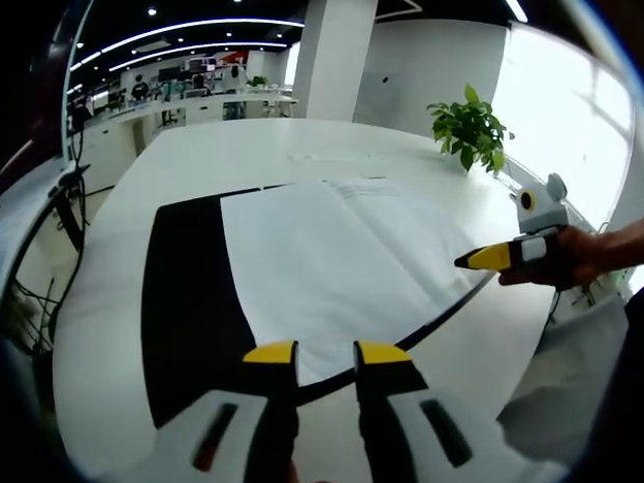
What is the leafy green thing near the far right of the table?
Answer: A plant
Please determine how far apart pixel (x=388, y=243) and pixel (x=245, y=335) are. [centimeters]
Answer: 20.7 centimeters.
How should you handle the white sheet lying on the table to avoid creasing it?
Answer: Grip an edge gently, lift slowly
Distance between pixel (x=321, y=375) and the plant at (x=470, y=126) please
[centimeters]
Answer: 95.4 centimeters.
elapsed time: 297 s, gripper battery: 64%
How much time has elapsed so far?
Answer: 297 seconds have elapsed so far.
Figure out the depth difference between the plant at (x=470, y=126) and the closer pixel (x=383, y=257)
[centimeters]
Answer: 37.4 centimeters.
between pixel (x=245, y=335) and pixel (x=388, y=243) which is further from camera
Answer: Pixel (x=388, y=243).
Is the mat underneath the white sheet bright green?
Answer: No, the mat underneath the white sheet is black.
